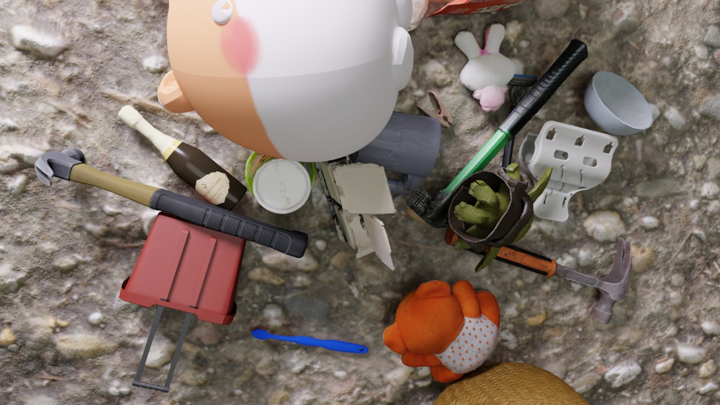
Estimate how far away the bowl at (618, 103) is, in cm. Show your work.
Edges: (584, 105), (649, 105)
Actual size ~ 9.5 cm
Size in pixels = 649 - 584 = 65 px
Focal length ~ 520 px
Depth = focal length * actual size / size in pixels = 520 * 9.5 / 65 = 76.0 cm
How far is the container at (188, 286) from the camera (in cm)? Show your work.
Edges: (202, 226), (149, 388)
Actual size ~ 22.3 cm
Size in pixels = sqrt((202 - 149)**2 + (388 - 226)**2) = 170 px
Depth = focal length * actual size / size in pixels = 520 * 22.3 / 170 = 68.2 cm
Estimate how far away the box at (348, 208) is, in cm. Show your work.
Edges: (349, 156), (381, 261)
Actual size ~ 14.0 cm
Size in pixels = sqrt((381 - 349)**2 + (261 - 156)**2) = 110 px
Depth = focal length * actual size / size in pixels = 520 * 14.0 / 110 = 66.2 cm
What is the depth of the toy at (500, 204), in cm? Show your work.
Edges: (454, 246), (550, 168)
Actual size ~ 16.8 cm
Size in pixels = sqrt((550 - 454)**2 + (246 - 168)**2) = 124 px
Depth = focal length * actual size / size in pixels = 520 * 16.8 / 124 = 70.5 cm
